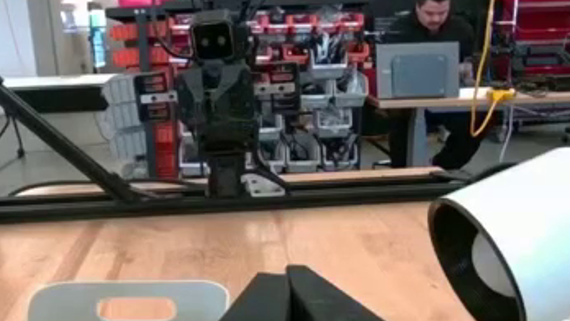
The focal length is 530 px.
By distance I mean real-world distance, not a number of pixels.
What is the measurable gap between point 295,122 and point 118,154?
1.010 meters

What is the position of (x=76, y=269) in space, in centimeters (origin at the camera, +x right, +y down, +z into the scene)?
(-23.3, 12.1, 56.9)

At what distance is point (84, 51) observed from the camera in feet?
14.773

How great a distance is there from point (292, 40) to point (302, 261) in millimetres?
1844

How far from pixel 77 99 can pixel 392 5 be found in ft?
8.484

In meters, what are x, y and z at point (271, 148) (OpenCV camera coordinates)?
(-0.067, -0.052, 2.410)

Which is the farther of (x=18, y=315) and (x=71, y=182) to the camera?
(x=71, y=182)

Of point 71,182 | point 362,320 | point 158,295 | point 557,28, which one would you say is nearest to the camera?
point 362,320

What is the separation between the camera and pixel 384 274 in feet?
1.838

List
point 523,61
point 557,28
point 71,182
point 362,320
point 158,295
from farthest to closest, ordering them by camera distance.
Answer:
point 557,28 > point 523,61 > point 71,182 > point 158,295 > point 362,320

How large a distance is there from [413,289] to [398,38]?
2040mm

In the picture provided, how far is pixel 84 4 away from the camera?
445.5cm

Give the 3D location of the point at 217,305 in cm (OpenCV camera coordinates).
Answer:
(-4.7, 10.1, 36.3)

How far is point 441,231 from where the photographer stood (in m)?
0.414

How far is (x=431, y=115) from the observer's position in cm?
265.1

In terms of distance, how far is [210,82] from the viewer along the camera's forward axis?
23.24 inches

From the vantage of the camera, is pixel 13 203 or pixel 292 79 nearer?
pixel 13 203

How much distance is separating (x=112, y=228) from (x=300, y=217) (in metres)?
0.254

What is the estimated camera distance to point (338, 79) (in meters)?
2.284

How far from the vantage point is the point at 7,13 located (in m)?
4.316

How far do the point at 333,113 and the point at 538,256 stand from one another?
1.994 metres

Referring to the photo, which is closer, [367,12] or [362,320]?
[362,320]

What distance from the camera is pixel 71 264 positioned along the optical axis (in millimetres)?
584
